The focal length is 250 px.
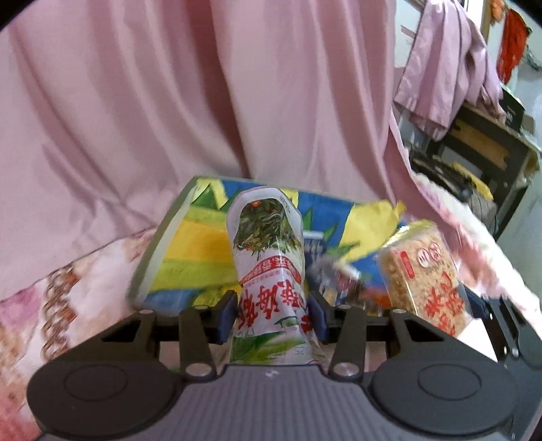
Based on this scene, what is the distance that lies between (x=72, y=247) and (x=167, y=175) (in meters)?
0.187

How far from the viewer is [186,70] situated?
0.937 feet

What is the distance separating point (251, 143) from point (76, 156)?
0.902ft

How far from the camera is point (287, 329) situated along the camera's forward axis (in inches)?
4.44

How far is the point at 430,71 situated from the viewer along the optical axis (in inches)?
18.91

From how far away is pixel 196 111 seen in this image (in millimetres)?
328

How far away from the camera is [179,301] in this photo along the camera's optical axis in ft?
0.852

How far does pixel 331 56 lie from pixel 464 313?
1.218 feet

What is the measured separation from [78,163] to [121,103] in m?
0.118

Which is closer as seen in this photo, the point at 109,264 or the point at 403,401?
the point at 403,401

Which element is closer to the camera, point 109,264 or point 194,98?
point 109,264

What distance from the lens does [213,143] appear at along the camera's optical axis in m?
0.369

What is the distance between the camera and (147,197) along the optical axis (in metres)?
0.362

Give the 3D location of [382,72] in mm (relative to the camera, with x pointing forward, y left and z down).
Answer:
(301, -169, -253)

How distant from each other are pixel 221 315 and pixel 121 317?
0.192 meters

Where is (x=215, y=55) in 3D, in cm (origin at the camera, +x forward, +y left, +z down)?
(27.9, 8.0, -25.2)

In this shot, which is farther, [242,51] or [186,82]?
[186,82]

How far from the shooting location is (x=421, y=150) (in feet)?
1.918

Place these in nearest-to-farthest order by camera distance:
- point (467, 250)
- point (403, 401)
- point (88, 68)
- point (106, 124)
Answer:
1. point (403, 401)
2. point (88, 68)
3. point (106, 124)
4. point (467, 250)

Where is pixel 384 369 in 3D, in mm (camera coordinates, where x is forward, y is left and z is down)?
(56, -30, 36)

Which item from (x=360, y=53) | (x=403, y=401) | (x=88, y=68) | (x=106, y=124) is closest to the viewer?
(x=403, y=401)

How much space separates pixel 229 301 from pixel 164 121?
0.305 metres

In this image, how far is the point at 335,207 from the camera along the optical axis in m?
0.409
